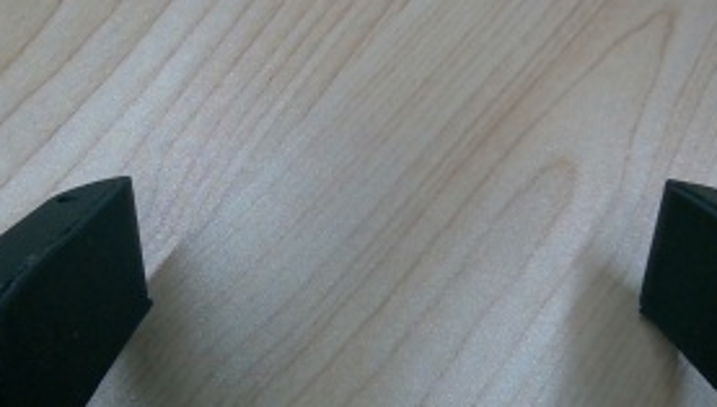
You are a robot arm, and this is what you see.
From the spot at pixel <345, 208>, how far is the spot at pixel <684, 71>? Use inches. 3 inches
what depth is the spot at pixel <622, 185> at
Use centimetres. 11 centimetres
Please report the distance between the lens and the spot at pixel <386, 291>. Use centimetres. 10 centimetres
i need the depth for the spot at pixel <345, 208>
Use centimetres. 11 centimetres
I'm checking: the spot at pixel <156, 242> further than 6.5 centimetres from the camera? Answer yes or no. yes
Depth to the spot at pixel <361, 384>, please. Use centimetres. 9 centimetres
